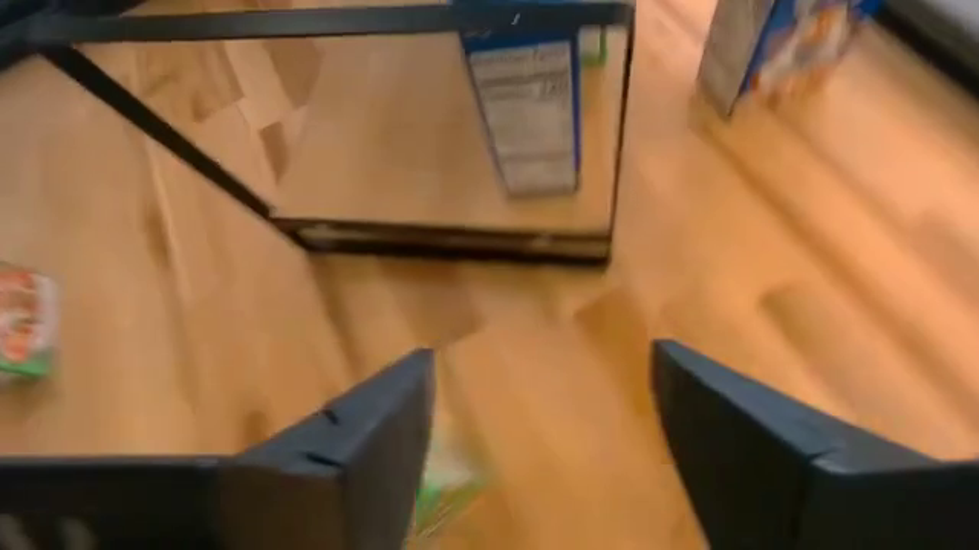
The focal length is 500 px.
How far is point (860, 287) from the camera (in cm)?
26.9
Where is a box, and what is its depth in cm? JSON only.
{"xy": [28, 295], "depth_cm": 33.3}
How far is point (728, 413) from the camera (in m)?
0.075
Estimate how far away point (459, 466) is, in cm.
26.7
